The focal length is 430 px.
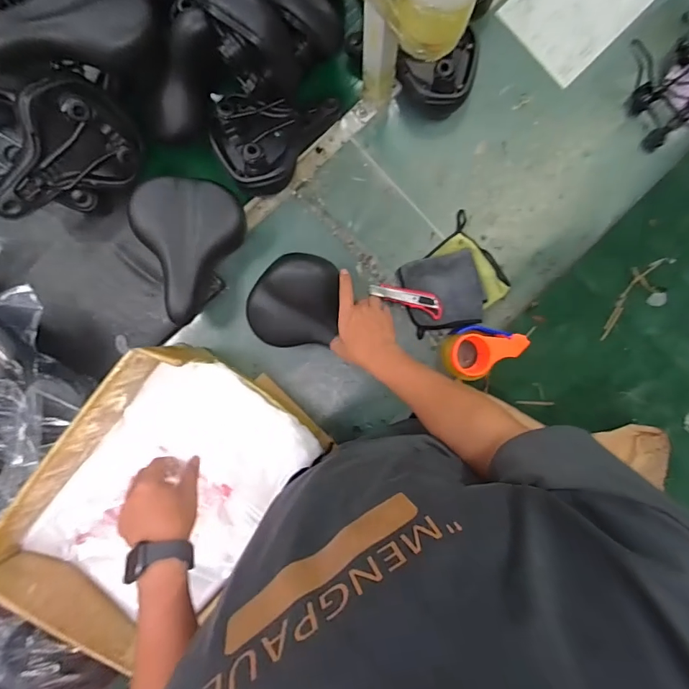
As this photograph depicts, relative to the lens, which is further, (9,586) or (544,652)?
(9,586)

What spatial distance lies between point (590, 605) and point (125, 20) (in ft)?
2.994

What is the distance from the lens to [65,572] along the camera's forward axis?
77.4cm

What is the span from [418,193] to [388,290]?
0.234 m

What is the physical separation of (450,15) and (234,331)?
2.050 feet

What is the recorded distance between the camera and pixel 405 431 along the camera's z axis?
2.144 ft

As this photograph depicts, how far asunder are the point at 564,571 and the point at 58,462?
2.319 feet

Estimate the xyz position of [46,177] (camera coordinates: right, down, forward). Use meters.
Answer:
(-0.474, -0.274, 0.770)

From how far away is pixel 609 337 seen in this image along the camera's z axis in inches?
61.86

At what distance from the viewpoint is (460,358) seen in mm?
844

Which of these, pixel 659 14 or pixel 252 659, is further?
pixel 659 14

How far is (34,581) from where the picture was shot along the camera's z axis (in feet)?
2.370

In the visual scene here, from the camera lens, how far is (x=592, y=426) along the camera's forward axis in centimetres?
160.2

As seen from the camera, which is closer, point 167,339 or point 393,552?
point 393,552

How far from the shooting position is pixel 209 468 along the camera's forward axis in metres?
0.803

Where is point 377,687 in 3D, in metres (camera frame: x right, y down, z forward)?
(0.018, 0.165, 0.210)

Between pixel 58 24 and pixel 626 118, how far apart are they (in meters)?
1.024

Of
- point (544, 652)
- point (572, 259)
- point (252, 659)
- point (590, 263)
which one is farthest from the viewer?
point (590, 263)

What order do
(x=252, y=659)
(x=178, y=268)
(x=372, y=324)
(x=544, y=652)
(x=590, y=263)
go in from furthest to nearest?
(x=590, y=263) > (x=178, y=268) > (x=372, y=324) > (x=252, y=659) > (x=544, y=652)

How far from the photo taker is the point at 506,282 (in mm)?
841

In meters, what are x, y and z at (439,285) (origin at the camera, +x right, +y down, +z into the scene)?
(0.192, -0.116, 0.828)

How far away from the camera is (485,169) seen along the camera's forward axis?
85.3 centimetres

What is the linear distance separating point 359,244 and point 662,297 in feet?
4.461
